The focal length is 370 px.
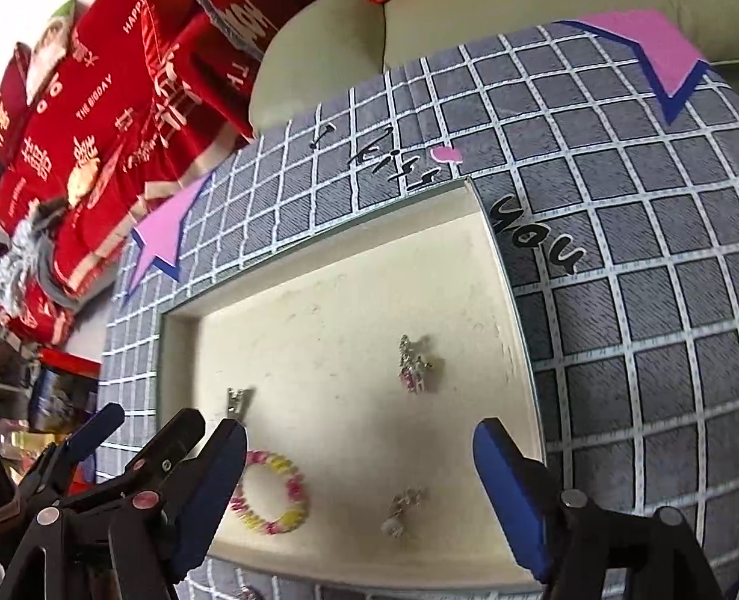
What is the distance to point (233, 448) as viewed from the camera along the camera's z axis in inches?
3.81

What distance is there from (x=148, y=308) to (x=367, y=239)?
0.311m

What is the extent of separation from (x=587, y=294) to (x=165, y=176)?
3.389 ft

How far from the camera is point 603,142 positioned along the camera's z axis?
0.634 feet

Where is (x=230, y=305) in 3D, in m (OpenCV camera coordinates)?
(-0.121, 0.004, 0.307)

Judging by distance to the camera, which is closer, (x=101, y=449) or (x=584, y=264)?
(x=584, y=264)

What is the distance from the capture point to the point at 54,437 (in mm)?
551

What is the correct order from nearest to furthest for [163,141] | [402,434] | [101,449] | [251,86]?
1. [402,434]
2. [101,449]
3. [251,86]
4. [163,141]

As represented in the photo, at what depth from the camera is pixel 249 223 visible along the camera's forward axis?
1.086 ft

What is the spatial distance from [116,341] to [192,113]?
1.825 feet

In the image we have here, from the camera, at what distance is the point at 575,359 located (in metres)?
0.169

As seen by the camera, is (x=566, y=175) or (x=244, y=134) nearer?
(x=566, y=175)

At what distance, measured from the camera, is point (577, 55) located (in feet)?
0.716

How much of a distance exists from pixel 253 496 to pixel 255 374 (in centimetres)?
9.3

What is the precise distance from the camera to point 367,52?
493 mm

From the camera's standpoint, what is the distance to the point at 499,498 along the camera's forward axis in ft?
0.281

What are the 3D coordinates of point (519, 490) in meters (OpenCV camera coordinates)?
(0.036, 0.045, 0.075)

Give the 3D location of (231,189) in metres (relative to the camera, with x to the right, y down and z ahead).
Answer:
(-0.148, -0.123, 0.372)

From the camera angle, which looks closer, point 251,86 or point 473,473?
point 473,473

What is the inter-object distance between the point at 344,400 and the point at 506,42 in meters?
0.324

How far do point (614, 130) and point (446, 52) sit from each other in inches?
6.84

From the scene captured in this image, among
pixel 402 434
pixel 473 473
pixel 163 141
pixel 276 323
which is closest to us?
pixel 473 473

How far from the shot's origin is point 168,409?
283 mm
